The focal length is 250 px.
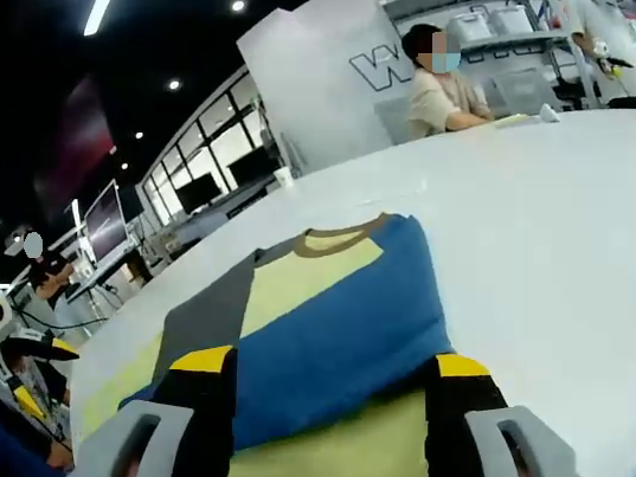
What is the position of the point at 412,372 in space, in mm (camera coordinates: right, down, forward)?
(50, 71, 113)

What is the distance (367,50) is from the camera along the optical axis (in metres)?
2.091

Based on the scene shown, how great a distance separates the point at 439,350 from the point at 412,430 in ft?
0.149

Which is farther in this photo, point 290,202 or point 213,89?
point 213,89

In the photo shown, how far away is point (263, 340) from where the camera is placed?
0.200 metres

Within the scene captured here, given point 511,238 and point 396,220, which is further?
point 396,220

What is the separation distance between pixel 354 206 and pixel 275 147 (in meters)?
2.524

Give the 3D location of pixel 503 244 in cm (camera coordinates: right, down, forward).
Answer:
(16.1, 0.5, 17.4)

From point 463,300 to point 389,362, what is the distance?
0.072m

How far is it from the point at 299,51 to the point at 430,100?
222.7 centimetres

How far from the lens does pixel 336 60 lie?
224.0 cm

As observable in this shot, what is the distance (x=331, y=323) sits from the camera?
18.3cm

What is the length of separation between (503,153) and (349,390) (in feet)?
1.606

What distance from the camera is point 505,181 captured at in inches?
10.57

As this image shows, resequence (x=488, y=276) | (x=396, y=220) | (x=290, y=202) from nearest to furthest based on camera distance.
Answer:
(x=488, y=276) → (x=396, y=220) → (x=290, y=202)

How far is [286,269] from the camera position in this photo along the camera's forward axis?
32.1cm

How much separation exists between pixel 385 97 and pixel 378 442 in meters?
2.842

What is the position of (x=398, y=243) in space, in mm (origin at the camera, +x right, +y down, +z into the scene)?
(80, 5, 241)

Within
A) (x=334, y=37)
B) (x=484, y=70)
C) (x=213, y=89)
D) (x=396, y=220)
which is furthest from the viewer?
(x=213, y=89)

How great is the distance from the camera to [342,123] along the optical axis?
101.04 inches

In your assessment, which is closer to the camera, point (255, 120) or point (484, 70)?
point (484, 70)

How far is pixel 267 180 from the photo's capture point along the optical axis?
2723 mm

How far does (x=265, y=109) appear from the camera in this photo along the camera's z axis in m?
2.584
